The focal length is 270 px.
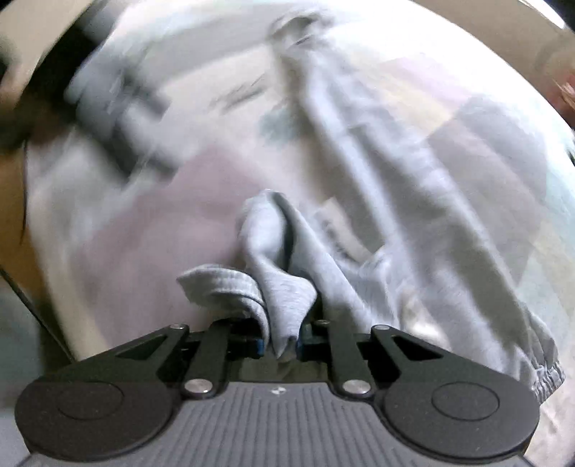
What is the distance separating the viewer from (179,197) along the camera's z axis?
24.1cm

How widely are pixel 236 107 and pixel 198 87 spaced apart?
0.246 ft

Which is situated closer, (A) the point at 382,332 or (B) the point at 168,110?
(A) the point at 382,332

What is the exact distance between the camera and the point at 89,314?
0.637 feet

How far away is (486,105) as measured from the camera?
36.0 cm

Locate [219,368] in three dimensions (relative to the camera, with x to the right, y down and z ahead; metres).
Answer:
(-0.017, 0.032, 0.065)

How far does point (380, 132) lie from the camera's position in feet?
0.949

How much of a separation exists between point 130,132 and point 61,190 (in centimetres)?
17.7

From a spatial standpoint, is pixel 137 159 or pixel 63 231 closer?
pixel 137 159

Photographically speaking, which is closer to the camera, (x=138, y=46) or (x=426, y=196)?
(x=426, y=196)

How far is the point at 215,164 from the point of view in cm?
25.7

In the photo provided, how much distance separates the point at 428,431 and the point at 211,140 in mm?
298

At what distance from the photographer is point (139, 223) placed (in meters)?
0.228

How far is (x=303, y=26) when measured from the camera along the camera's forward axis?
359 mm

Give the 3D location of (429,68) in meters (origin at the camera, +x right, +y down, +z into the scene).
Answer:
(0.288, -0.352, 0.377)

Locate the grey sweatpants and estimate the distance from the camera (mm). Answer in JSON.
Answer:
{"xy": [359, 200], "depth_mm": 245}

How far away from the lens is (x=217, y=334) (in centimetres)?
8.5

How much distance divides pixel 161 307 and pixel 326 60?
410 mm
